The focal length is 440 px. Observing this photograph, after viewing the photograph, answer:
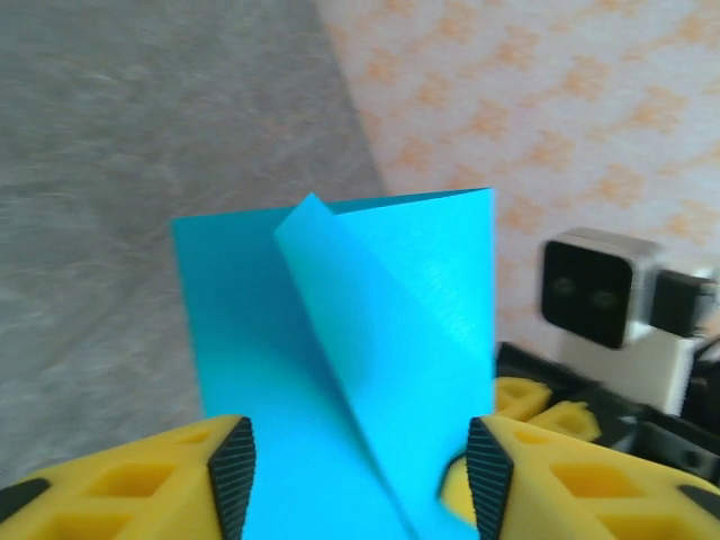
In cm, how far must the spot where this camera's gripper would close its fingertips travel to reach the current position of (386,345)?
3.0

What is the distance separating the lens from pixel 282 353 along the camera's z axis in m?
0.112

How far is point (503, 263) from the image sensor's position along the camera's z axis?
26.11 inches

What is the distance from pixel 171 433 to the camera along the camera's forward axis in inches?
3.13

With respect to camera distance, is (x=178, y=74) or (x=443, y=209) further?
(x=178, y=74)

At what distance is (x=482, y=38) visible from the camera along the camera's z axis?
59.6 centimetres

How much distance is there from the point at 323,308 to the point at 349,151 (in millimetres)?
531

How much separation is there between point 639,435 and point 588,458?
131 millimetres

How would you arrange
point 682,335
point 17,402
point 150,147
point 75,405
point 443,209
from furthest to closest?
point 150,147 → point 75,405 → point 17,402 → point 682,335 → point 443,209

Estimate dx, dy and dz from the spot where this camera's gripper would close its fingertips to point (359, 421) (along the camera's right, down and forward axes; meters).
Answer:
(0.000, 0.006, 0.026)

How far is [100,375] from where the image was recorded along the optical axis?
0.290 metres

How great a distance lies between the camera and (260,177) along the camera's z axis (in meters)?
0.456

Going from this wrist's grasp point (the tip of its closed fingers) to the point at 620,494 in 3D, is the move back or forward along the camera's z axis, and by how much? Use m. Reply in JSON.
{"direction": "back", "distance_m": 0.029}

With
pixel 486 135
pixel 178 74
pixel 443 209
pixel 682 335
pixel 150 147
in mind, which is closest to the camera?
pixel 443 209

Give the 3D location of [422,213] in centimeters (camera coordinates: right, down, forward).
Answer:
(1.8, -1.5, 11.8)

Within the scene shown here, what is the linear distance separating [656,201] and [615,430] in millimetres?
495

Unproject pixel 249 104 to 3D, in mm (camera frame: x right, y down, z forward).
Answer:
(-112, -178, 469)

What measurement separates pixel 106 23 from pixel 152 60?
41 mm

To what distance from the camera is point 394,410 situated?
126 millimetres

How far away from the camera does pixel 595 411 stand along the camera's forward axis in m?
0.168

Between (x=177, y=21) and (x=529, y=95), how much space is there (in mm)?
434

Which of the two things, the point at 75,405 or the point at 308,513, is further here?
the point at 75,405

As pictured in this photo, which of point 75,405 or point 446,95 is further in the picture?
point 446,95

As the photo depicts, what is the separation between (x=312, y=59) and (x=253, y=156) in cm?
21.8

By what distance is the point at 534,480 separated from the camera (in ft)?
0.209

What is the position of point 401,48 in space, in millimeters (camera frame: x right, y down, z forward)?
(70, -332, 658)

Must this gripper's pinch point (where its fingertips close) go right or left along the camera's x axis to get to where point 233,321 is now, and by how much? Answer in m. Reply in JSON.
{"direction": "left", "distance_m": 0.031}
